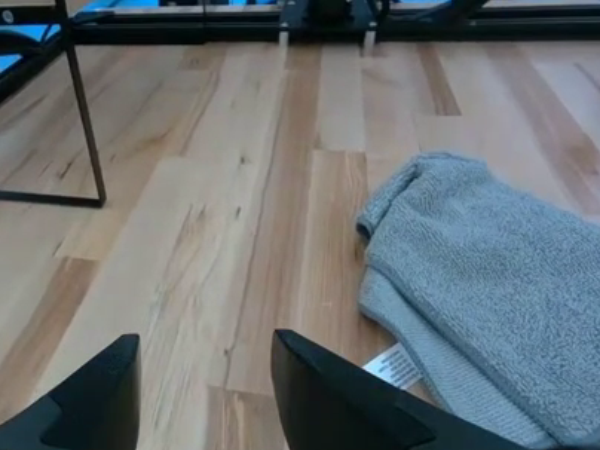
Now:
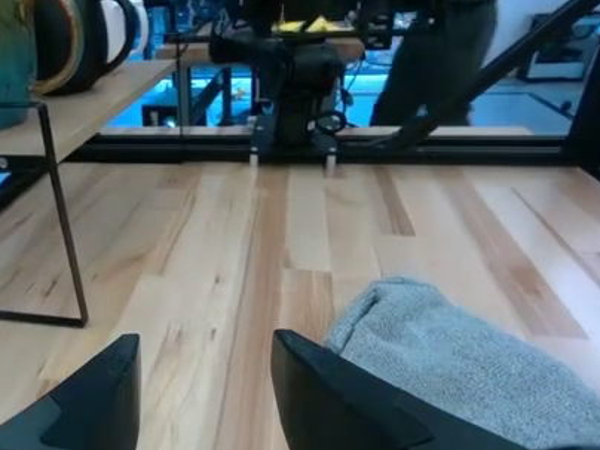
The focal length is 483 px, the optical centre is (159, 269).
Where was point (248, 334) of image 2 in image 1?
[275, 213]
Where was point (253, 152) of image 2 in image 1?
[283, 28]
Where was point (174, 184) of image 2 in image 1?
[196, 66]
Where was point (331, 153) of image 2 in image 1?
[371, 29]
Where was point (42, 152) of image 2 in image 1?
[52, 3]
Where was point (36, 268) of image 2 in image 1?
[50, 150]
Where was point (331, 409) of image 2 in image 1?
on the gripper
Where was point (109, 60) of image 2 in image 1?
out of view
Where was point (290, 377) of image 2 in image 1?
on the gripper
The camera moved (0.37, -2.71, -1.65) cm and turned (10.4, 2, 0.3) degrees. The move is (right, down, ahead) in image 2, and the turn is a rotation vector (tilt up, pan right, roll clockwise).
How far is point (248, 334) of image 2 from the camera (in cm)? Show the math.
Match in image 1: (275, 213)
Lens distortion: small
Corrected for the turn = (275, 213) rotated by (-10.4, -2, -0.3) degrees = (257, 301)
Parallax in y = 301 - 334 = -33 px
Pixels from centre = 301 - 269 = 32 px
Depth = (focal length · move down - pixels from centre · move ahead) / parallax = (483 · (-2.71) - 32 · (-1.65)) / (-33) = (-1308.93 - (-52.8)) / (-33) = -1256.13 / (-33) = 38.1 cm
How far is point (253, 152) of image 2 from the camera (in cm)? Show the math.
Match in image 1: (283, 28)
Lens distortion: small
Corrected for the turn = (283, 28) rotated by (-10.4, -2, -0.3) degrees = (256, 130)
Parallax in y = 130 - 152 = -22 px
Pixels from centre = 130 - 269 = -139 px
Depth = (focal length · move down - pixels from centre · move ahead) / parallax = (483 · (-2.71) - (-139) · (-1.65)) / (-22) = (-1308.93 - 229.35) / (-22) = -1538.28 / (-22) = 69.9 cm
